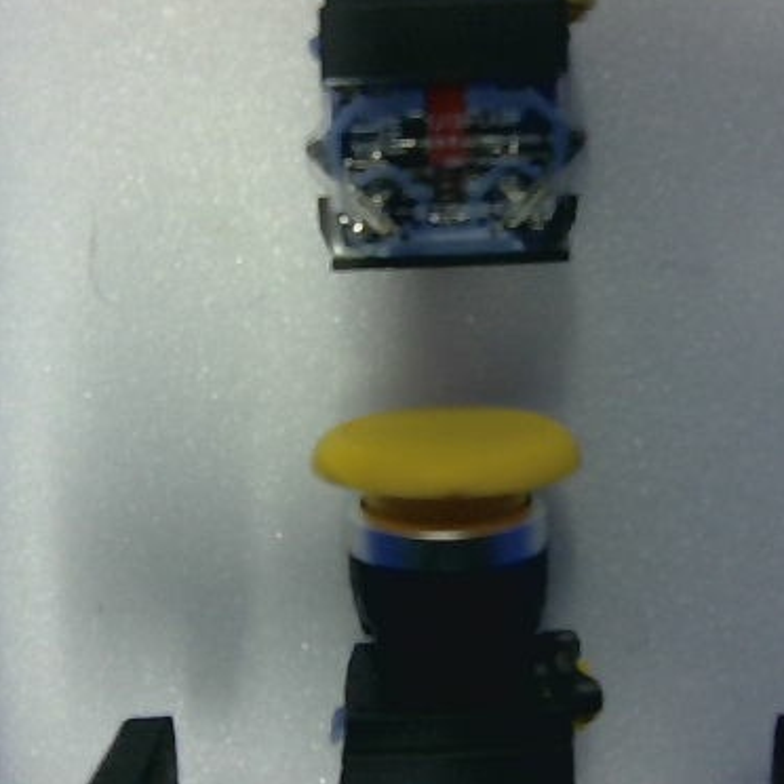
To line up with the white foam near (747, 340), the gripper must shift right.
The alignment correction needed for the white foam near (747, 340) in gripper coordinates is 4 centimetres right and 6 centimetres up.
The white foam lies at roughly 16 centimetres from the camera.
